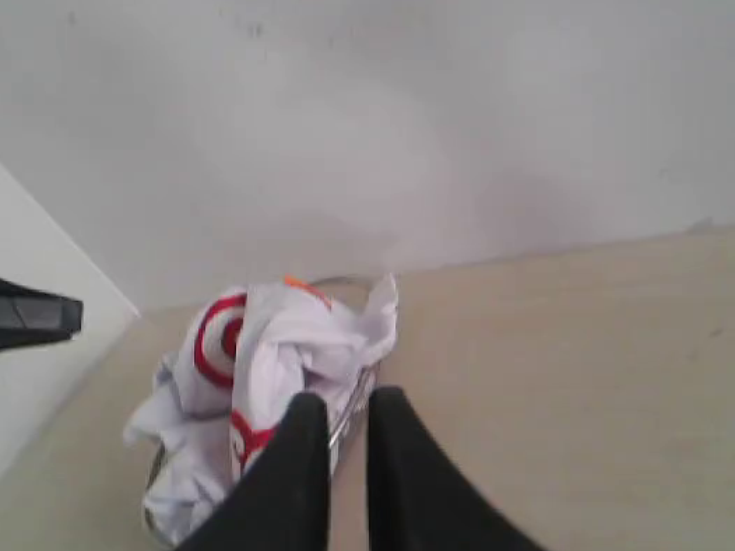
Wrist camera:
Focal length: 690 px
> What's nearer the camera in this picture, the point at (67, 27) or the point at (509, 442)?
the point at (509, 442)
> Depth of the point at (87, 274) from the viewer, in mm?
1019 millimetres
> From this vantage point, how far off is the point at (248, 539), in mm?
75 millimetres
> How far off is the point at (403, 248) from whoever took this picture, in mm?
746 millimetres
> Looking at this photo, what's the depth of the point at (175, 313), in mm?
1038 millimetres
